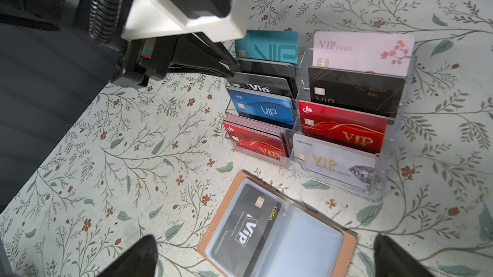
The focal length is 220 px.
Is the gripper to the right or left of the rack near (289, 163) in the image? Format: JSON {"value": "left"}
The rack near (289, 163) doesn't move. Which direction in the frame, up or down, does the black VIP credit card near (239, 245) have to travel to reach it? Format: JSON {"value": "up"}
Which direction in the image should the black VIP credit card near (239, 245) move to be in line with the gripper? Say right or left. Format: JSON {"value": "right"}
